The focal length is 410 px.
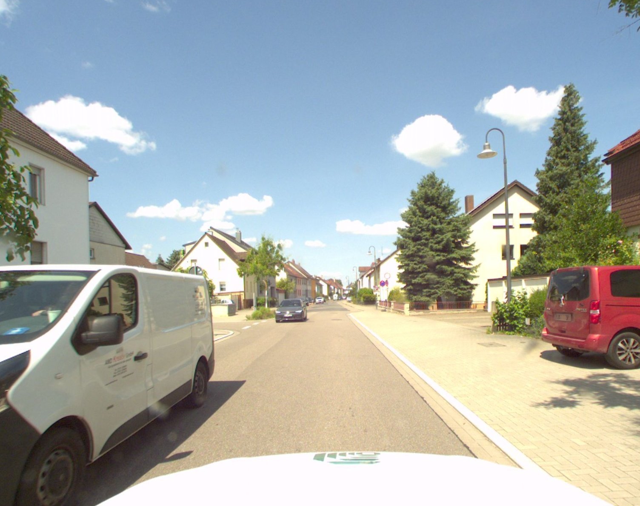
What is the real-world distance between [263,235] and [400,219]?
11.6 m

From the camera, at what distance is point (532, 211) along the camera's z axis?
36.1 m

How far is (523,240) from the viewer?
118ft

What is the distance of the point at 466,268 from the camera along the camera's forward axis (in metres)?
31.4

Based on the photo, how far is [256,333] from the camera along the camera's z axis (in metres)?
18.9

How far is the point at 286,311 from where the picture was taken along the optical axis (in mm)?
26219

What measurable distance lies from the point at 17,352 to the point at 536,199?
112 ft

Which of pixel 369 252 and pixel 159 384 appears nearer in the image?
pixel 159 384

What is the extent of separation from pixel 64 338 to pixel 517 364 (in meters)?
7.81

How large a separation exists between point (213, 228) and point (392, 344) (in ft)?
180

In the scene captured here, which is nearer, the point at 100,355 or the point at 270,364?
the point at 100,355

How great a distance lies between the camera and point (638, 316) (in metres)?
7.01

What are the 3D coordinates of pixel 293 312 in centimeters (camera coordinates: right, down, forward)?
(-162, 373, 2600)

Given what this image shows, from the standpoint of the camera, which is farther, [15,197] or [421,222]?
[421,222]

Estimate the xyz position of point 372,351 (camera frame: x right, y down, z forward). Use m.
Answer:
(1.49, 2.74, 11.36)

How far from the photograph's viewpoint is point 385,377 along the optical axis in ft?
24.8

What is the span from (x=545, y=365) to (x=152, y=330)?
7.16m

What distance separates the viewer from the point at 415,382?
7.19 metres

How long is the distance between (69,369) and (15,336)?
0.45 meters

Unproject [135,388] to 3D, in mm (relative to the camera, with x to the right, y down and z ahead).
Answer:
(-1775, 1294, 3982)

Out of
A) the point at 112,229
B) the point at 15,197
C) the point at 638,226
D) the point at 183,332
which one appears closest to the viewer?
the point at 183,332

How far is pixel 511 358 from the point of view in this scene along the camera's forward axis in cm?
873

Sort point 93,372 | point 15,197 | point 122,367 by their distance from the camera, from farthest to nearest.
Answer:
point 15,197 → point 122,367 → point 93,372
